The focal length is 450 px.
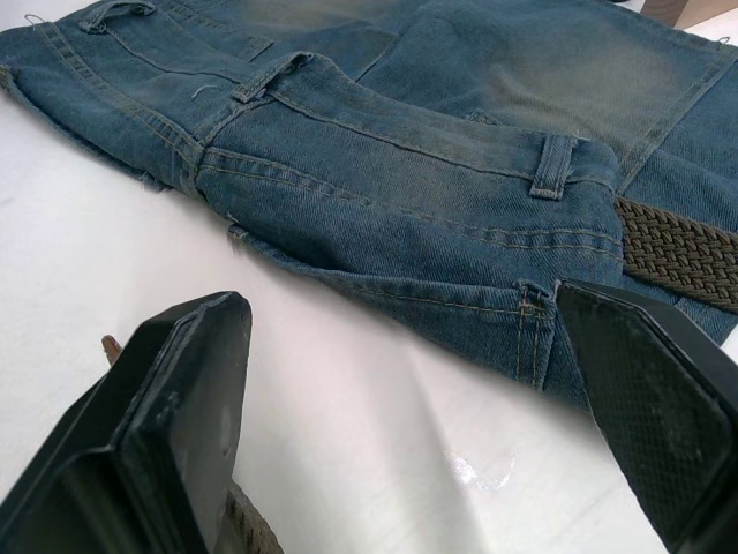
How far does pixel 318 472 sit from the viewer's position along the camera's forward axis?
0.488ft

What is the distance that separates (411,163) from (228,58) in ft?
0.56

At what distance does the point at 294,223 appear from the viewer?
8.05 inches

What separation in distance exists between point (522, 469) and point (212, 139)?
205 mm

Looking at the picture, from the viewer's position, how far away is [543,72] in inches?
11.87

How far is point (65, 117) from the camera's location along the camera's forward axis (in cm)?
26.3

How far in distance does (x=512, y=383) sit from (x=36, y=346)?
188 mm

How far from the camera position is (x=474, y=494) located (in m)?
0.14

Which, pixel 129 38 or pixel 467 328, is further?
pixel 129 38

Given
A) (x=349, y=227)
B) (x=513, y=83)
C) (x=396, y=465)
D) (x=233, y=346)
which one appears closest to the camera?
(x=233, y=346)

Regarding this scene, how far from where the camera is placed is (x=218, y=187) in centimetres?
22.0

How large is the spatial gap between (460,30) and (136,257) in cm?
26.9

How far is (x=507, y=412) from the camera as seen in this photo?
15.9cm

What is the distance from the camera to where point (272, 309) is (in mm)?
188

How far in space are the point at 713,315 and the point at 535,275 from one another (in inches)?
2.93

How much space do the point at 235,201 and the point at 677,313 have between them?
0.19 meters

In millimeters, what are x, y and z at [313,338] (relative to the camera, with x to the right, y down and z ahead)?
(-23, 26, 179)

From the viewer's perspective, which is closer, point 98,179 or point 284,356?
point 284,356

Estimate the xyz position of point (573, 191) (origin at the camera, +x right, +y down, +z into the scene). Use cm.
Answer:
(9.3, -3.8, 20.6)

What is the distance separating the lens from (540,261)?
0.598 feet

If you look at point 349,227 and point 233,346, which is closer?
point 233,346

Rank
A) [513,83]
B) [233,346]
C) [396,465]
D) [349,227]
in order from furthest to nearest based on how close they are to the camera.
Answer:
[513,83], [349,227], [396,465], [233,346]

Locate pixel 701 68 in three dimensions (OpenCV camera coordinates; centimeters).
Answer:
(22.8, -14.1, 30.7)
